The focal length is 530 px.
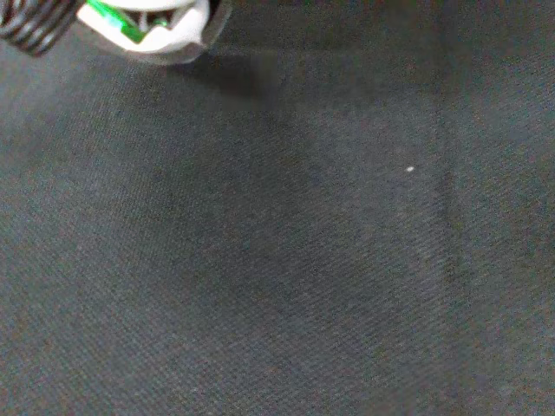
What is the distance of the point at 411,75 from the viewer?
4.87 inches

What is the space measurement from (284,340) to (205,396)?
0.016m

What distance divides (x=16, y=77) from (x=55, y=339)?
70 millimetres

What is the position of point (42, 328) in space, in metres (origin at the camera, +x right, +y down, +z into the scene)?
(-0.044, 0.022, 0.099)

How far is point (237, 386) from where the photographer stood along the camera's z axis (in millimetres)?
91

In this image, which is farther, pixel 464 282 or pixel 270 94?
pixel 270 94

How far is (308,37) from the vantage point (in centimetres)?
13.2

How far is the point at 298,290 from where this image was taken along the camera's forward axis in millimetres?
99

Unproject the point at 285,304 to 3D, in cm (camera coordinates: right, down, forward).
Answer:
(0.1, 1.8, 9.8)

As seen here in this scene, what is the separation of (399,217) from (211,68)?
0.059 m

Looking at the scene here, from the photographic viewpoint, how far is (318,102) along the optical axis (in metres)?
0.122

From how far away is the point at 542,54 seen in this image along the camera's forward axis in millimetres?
124

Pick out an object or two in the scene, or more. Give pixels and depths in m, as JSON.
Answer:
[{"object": "desk", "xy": [303, 259], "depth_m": 0.102}]

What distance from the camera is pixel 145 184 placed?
11.3cm

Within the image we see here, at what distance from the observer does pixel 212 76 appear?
12.7 centimetres

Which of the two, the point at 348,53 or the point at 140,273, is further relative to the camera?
the point at 348,53
